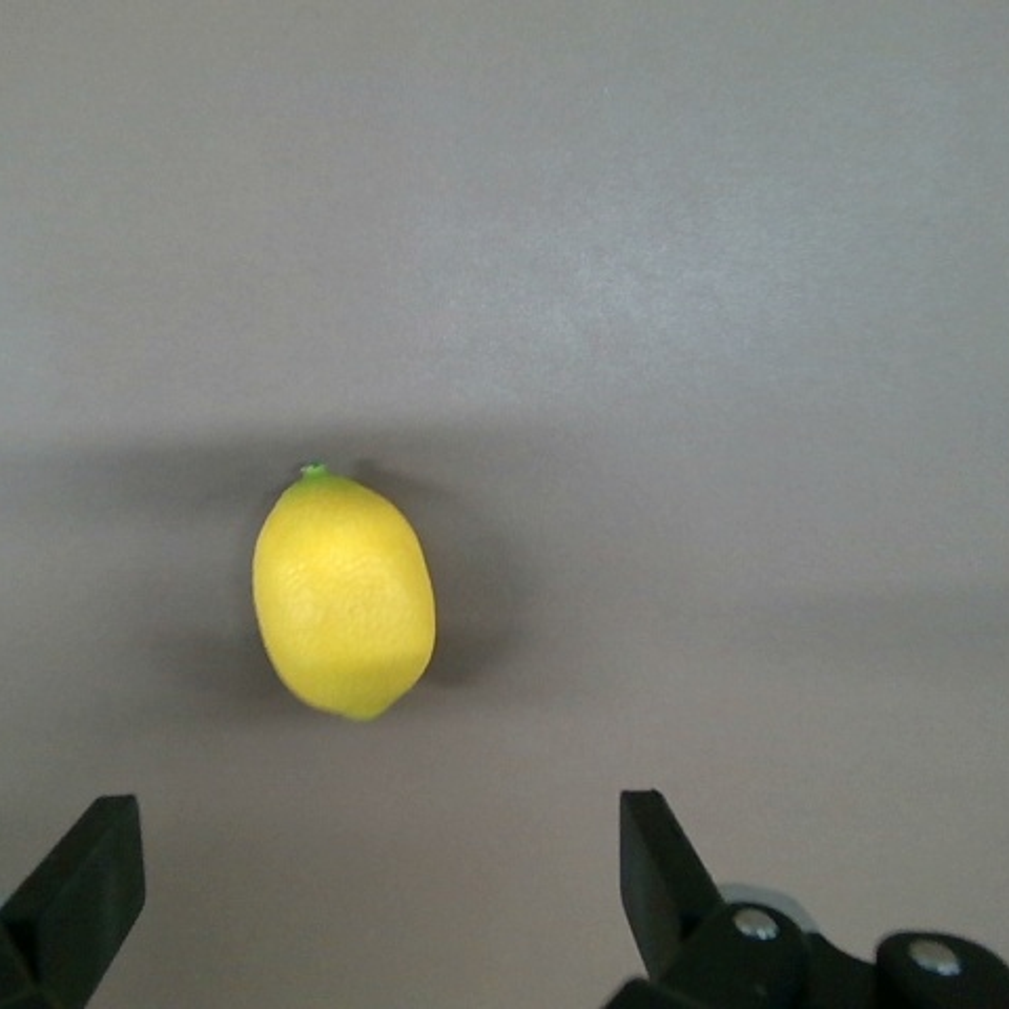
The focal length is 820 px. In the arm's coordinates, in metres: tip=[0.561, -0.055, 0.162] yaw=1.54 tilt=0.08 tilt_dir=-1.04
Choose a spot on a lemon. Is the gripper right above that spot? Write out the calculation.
Lemon: at (343, 604)
Where the gripper would land: (423, 630)
Error right in the picture: about -0.025 m
Error up in the picture: about 0.012 m
Picture right, in the arm's axes = (cos(yaw), sin(yaw)) = (cos(1.54), sin(1.54)) = (0.031, 1.000)
Picture up, in the arm's axes = (-sin(yaw), cos(yaw)) = (-1.000, 0.031)
Move = error right * picture right + error up * picture up = -0.025 * (0.031, 1.000) + 0.012 * (-1.000, 0.031) = (-0.013, -0.025) m
New position = tip + move = (0.561, -0.055) + (-0.013, -0.025) = (0.548, -0.080) m
Distance to move = sqrt((-0.013)^2 + (-0.025)^2) = 0.028 m
Lined up (within 0.02 m)? 0.028 >= 0.02, so no
